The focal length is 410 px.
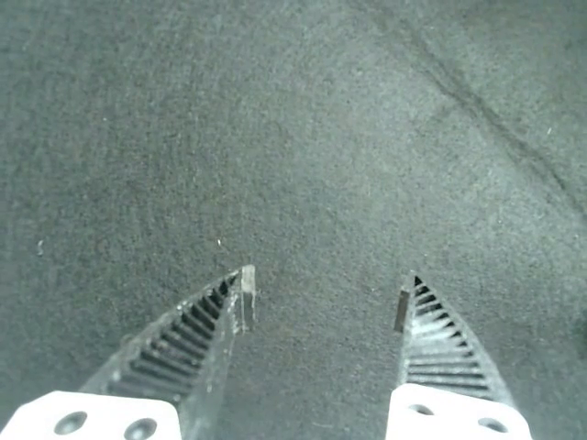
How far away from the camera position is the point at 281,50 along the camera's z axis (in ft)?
0.79

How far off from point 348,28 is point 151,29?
112mm

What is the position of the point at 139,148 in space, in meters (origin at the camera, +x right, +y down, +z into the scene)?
(-0.082, -0.040, 0.221)

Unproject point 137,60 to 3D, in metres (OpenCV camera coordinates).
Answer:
(-0.086, -0.089, 0.228)

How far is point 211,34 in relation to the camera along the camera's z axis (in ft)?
0.77

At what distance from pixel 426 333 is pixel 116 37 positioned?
221 mm

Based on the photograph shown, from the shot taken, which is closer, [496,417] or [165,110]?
[496,417]

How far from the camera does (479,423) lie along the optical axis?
0.266ft

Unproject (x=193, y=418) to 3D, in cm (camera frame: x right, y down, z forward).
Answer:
(-2.0, 4.0, 8.5)

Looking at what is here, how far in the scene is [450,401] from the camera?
0.09m

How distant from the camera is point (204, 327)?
100mm

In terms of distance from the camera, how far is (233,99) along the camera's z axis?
23.3cm

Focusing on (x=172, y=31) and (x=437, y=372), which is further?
(x=172, y=31)

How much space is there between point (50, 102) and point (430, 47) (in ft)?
0.70

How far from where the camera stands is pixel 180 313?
0.337 feet

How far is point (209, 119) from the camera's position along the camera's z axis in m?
0.23

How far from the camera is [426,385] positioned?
9.3 centimetres

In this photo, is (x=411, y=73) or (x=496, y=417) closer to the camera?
(x=496, y=417)

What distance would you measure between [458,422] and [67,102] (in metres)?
0.23

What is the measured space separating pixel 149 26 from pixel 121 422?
21.9 centimetres

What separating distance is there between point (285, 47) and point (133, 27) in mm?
85
